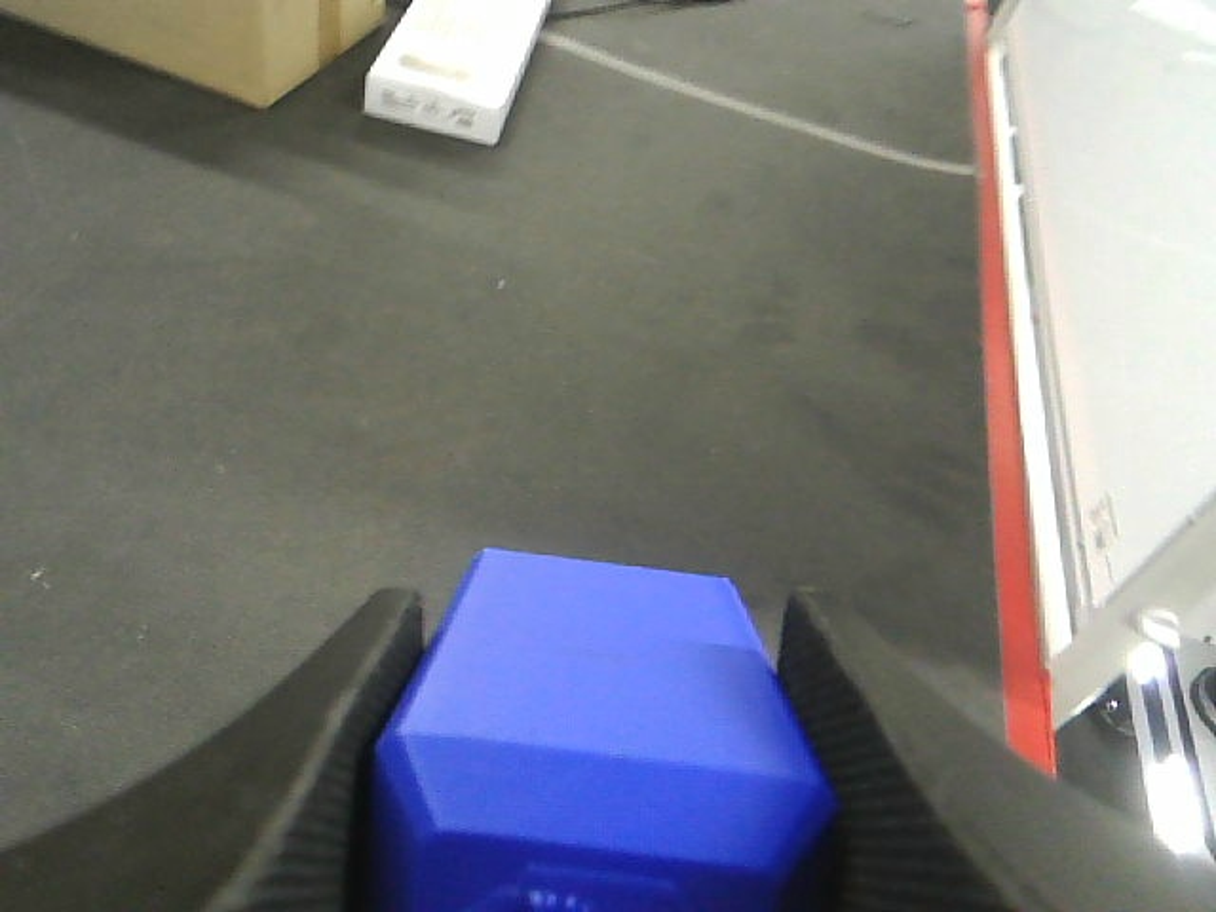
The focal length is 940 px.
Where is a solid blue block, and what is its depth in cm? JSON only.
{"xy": [593, 749], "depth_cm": 9.0}
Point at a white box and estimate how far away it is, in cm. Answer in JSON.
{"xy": [445, 75], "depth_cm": 101.5}
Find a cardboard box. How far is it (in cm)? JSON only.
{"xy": [247, 48], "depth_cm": 89.1}
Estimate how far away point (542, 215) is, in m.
0.955
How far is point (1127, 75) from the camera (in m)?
0.920
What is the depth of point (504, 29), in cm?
110.9
